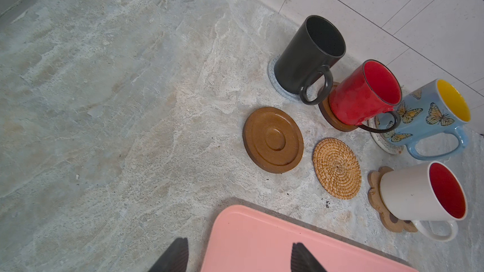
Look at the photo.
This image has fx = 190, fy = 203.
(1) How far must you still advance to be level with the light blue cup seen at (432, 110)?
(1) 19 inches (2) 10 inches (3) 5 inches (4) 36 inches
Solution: (2)
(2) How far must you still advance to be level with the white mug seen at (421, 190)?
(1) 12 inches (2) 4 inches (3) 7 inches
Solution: (3)
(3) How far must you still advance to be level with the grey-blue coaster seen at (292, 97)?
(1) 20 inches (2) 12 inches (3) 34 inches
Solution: (2)
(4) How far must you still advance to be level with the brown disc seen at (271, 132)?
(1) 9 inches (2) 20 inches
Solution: (1)
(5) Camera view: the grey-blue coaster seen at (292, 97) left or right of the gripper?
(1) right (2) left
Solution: (1)
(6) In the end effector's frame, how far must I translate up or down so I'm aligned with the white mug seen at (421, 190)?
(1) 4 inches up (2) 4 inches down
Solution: (2)
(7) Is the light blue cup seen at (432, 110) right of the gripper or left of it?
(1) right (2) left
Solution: (1)
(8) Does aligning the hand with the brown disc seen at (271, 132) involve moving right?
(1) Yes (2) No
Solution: (1)
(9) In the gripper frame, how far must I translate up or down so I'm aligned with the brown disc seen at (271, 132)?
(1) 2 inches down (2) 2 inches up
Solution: (1)
